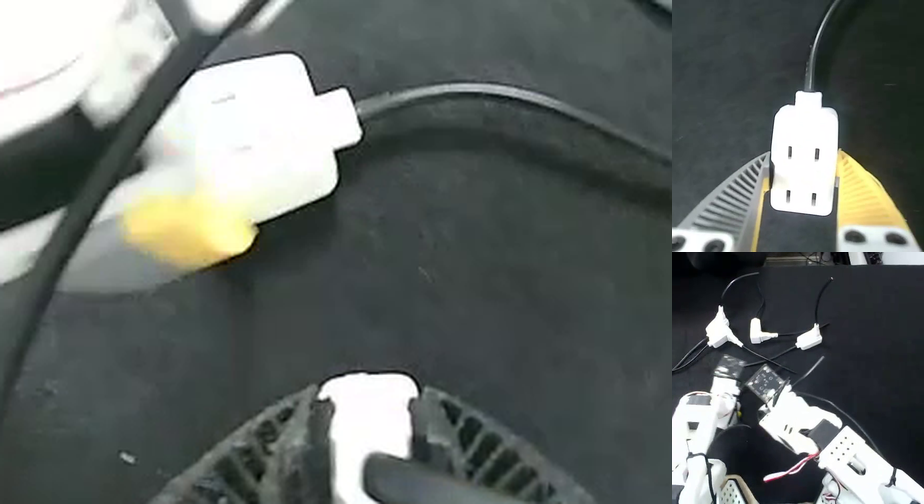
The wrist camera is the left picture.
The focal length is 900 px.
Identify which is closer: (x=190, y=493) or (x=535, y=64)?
(x=190, y=493)

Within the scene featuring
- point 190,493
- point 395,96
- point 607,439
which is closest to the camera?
point 190,493

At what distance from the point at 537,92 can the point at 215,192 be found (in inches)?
3.16

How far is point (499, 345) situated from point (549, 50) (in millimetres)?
72

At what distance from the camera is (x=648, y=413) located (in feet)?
0.617

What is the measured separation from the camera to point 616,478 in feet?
0.607

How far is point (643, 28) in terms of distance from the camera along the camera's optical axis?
21.3 cm

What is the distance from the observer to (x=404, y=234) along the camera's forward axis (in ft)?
0.670

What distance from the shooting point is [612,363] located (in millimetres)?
192

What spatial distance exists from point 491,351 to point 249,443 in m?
0.087

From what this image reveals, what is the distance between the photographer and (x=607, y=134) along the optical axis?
0.677 feet

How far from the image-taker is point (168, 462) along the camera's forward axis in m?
0.195

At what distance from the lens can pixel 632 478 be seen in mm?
185

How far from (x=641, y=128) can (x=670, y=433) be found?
2.78 inches

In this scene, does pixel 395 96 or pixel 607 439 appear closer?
pixel 607 439

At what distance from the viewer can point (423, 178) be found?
0.208m

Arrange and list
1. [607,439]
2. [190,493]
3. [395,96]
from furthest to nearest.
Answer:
[395,96], [607,439], [190,493]

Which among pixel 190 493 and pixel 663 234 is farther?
pixel 663 234

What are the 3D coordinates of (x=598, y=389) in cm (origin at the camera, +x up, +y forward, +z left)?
(-3.0, 19.1, -5.7)

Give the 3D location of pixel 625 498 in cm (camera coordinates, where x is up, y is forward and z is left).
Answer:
(-5.2, 18.4, -6.1)

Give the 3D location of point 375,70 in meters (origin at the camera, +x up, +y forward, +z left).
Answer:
(0.043, 0.216, -0.010)

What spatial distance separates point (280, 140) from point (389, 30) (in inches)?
1.91

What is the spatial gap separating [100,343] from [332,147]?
66mm
